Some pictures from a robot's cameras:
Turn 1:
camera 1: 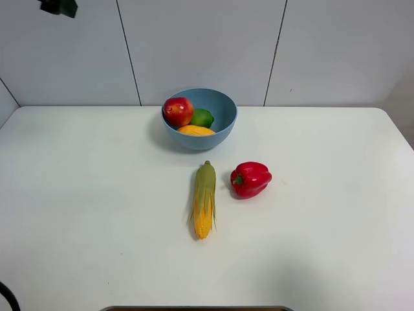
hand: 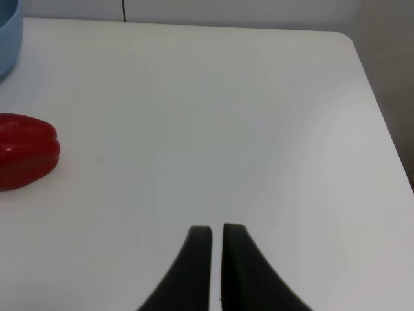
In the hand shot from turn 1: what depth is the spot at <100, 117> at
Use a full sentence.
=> The distance from the camera to the spot at <100, 117> is 49.9 cm.
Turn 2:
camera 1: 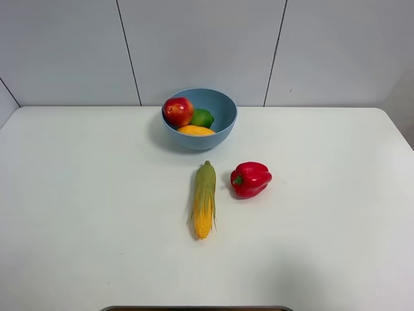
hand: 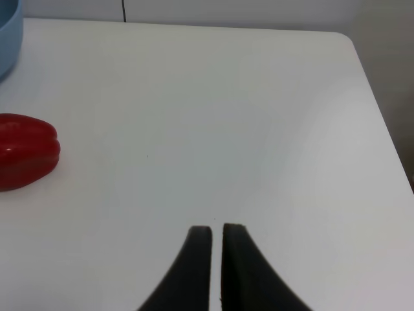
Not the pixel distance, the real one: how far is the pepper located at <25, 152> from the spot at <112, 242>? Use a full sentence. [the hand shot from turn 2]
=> The 3D distance between the pepper located at <25, 152> and the spot at <112, 242> comes to 12.3 cm.
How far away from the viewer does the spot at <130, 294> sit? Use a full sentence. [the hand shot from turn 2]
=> The spot at <130, 294> lies at roughly 35.2 cm from the camera.
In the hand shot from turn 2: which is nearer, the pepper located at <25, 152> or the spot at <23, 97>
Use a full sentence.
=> Of the pepper located at <25, 152> and the spot at <23, 97>, the shallower in depth is the pepper located at <25, 152>.
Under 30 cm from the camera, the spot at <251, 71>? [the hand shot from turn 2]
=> Nope.
